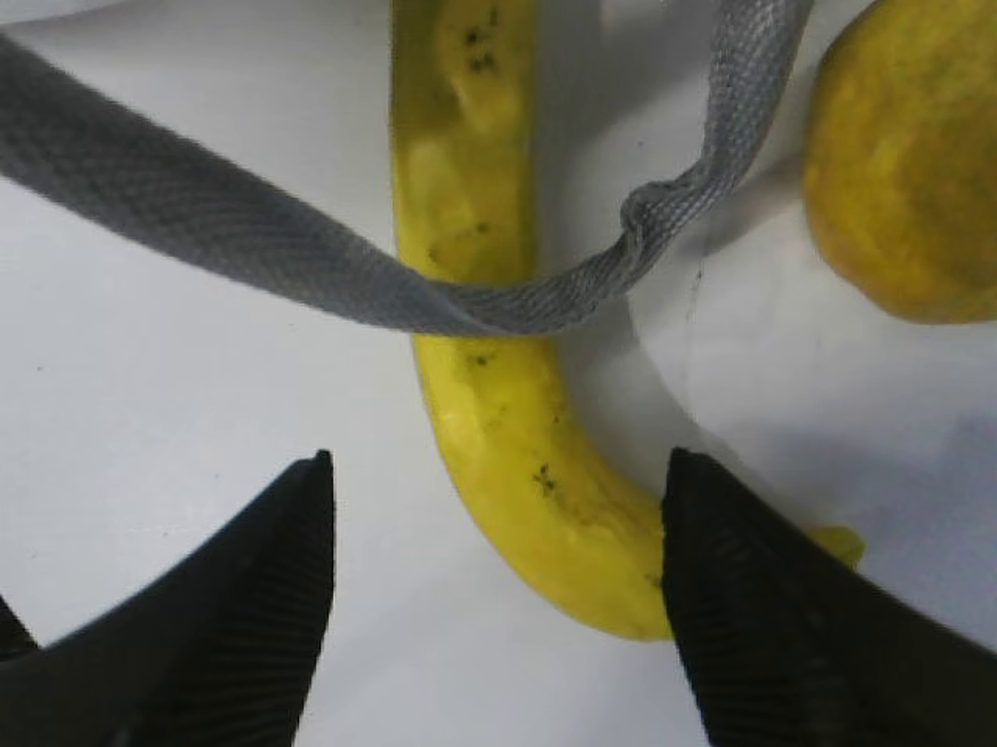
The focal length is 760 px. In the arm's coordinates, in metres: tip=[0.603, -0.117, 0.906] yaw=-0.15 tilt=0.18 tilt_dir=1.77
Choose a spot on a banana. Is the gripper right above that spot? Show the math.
Banana: pixel (499, 397)
Where the gripper would land: (503, 401)
Offset right in the image ≈ 0.000 m
Offset up in the image ≈ 0.001 m
Image right, in the arm's axes = (cos(yaw), sin(yaw)) = (cos(-0.15), sin(-0.15)) = (0.989, -0.149)
Image up, in the arm's axes = (-sin(yaw), cos(yaw)) = (0.149, 0.989)
Move = offset right · image right + offset up · image up = 0.000 · (0.989, -0.149) + 0.001 · (0.149, 0.989) = (0.000, 0.001) m
Target = tip + move = (0.603, -0.117) + (0.000, 0.001) = (0.603, -0.116) m
Distance to move = √(0.000² + 0.001²) = 0.001 m
Lined up (within 0.02 m)? 0.001 < 0.02, so yes
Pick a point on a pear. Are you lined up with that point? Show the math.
Pear: pixel (912, 173)
Where the gripper would land: (503, 401)
Offset right in the image ≈ 0.079 m
Offset up in the image ≈ 0.049 m
Image right, in the arm's axes = (cos(yaw), sin(yaw)) = (cos(-0.15), sin(-0.15)) = (0.989, -0.149)
Image up, in the arm's axes = (-sin(yaw), cos(yaw)) = (0.149, 0.989)
Move = offset right · image right + offset up · image up = 0.079 · (0.989, -0.149) + 0.049 · (0.149, 0.989) = (0.085, 0.037) m
Target = tip + move = (0.603, -0.117) + (0.085, 0.037) = (0.688, -0.080) m
Distance to move = √(0.085² + 0.037²) = 0.093 m
Lined up (within 0.02 m)? 0.093 ≥ 0.02, so no
